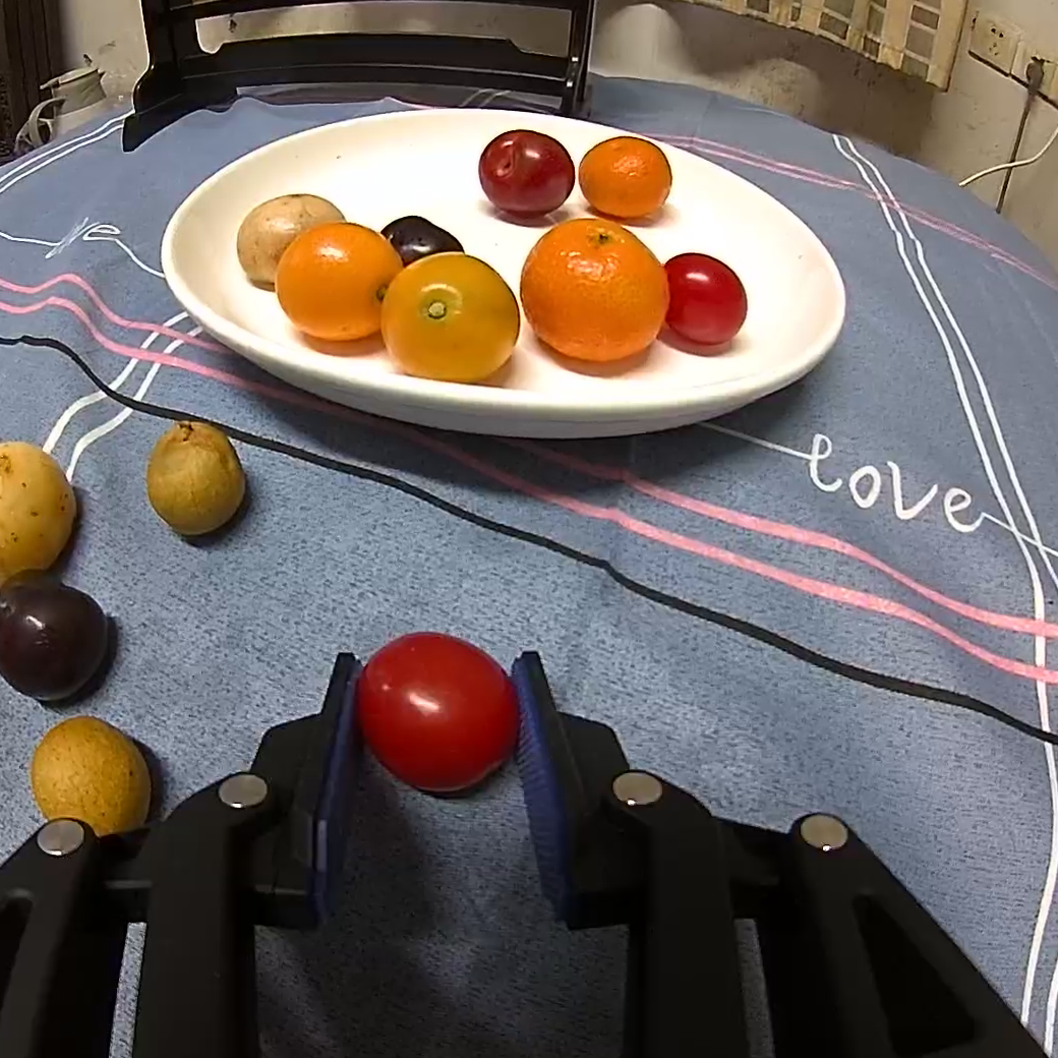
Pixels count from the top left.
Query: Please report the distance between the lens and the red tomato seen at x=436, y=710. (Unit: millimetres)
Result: 101 millimetres or so.
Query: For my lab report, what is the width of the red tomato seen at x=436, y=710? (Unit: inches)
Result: My estimate is 1.2 inches.
